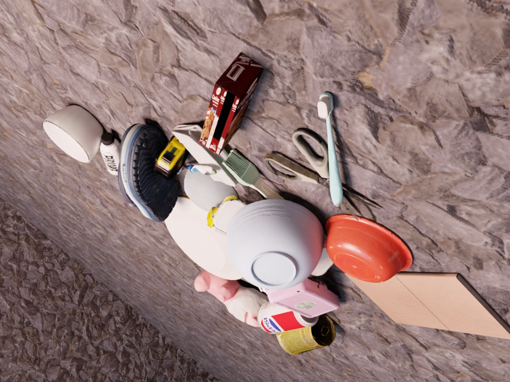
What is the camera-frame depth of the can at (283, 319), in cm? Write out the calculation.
Edges: (260, 308), (315, 324)
Actual size parallel to the image plane ~ 12.2 cm
Size in the image = sqrt((315 - 260)**2 + (324 - 308)**2) = 57 px
Focal length ~ 490 px
Distance = focal length * actual size / size in the image = 490 * 12.2 / 57 = 104.9 cm
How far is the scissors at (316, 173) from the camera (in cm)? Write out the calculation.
Edges: (271, 151), (380, 207)
Actual size parallel to the image plane ~ 15.8 cm
Size in the image = sqrt((380 - 271)**2 + (207 - 151)**2) = 123 px
Distance = focal length * actual size / size in the image = 490 * 15.8 / 123 = 62.9 cm
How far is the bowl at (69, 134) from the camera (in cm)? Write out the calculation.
Edges: (49, 115), (95, 154)
Actual size parallel to the image plane ~ 11.8 cm
Size in the image = sqrt((95 - 49)**2 + (154 - 115)**2) = 60 px
Distance = focal length * actual size / size in the image = 490 * 11.8 / 60 = 96.4 cm
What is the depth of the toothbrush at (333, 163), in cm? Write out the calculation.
Edges: (324, 92), (336, 206)
Actual size parallel to the image plane ~ 13.4 cm
Size in the image = sqrt((336 - 324)**2 + (206 - 92)**2) = 115 px
Distance = focal length * actual size / size in the image = 490 * 13.4 / 115 = 57.1 cm
